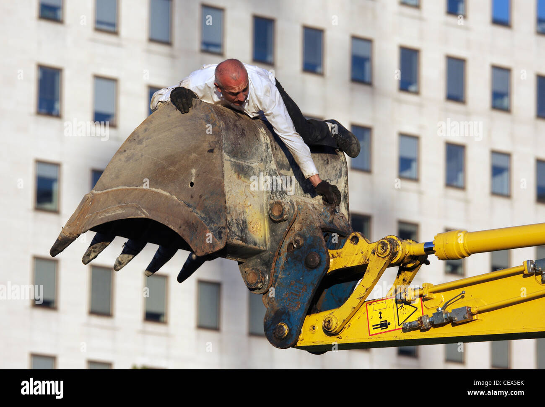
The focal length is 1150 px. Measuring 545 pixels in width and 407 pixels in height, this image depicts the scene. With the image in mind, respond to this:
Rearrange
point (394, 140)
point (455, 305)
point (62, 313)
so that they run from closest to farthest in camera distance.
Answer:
point (455, 305), point (62, 313), point (394, 140)

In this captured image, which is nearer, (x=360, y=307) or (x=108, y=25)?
(x=360, y=307)

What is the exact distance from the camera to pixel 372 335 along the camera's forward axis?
1029cm

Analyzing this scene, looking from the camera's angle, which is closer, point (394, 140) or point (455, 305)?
point (455, 305)

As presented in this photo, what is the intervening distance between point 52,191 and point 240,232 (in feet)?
89.7

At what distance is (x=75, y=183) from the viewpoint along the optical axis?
3731 centimetres

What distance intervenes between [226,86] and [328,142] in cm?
165

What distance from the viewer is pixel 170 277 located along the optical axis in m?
38.4

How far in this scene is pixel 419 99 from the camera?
4384cm

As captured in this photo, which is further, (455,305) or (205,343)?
(205,343)

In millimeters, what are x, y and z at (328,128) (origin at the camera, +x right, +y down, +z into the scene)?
(597, -799, 12312)

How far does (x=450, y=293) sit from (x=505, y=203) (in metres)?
36.0

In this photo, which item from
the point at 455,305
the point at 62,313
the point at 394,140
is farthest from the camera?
the point at 394,140

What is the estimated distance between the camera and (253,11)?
4059cm

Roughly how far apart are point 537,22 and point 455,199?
815 cm

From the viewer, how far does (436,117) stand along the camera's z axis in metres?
44.1

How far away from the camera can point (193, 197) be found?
10.8 metres

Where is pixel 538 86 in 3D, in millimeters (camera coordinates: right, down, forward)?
(10650, -4716, 46250)

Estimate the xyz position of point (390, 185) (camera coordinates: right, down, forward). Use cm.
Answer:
(437, -67, 4253)

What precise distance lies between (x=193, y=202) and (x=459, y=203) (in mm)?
34596

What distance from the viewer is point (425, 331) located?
9.97 metres

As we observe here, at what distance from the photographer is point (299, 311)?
10672 mm

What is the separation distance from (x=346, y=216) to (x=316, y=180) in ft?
2.70
